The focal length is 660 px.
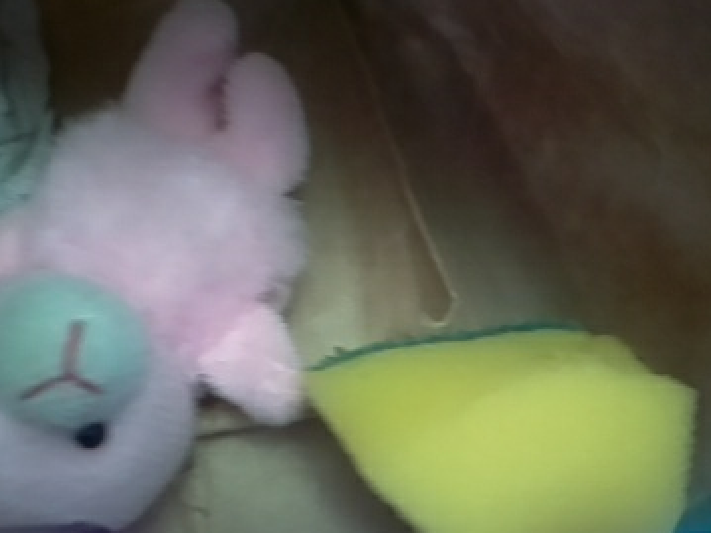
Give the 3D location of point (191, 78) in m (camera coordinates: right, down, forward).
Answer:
(-0.025, -0.028, 0.100)

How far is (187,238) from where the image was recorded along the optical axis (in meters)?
0.092

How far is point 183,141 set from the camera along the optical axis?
98 millimetres

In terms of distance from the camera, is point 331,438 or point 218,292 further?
point 331,438

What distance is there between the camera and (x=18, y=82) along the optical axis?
0.401 ft

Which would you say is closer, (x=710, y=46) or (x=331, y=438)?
(x=710, y=46)

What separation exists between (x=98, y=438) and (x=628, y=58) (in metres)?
0.091

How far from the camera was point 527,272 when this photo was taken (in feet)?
0.409

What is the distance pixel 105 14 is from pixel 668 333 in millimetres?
124

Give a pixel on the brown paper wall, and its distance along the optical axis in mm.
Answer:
[660, 106], 97 mm

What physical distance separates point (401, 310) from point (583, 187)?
0.131 ft

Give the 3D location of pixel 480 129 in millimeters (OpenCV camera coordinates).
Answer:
(24, -27, 130)

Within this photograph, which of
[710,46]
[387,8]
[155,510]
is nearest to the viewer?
[710,46]

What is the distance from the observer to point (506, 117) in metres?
0.127

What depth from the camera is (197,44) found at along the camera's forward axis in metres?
0.100

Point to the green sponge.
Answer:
(513, 464)

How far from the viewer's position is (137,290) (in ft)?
0.287

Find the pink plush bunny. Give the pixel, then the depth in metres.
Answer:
(125, 304), 0.085 metres

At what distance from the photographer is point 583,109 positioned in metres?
0.112
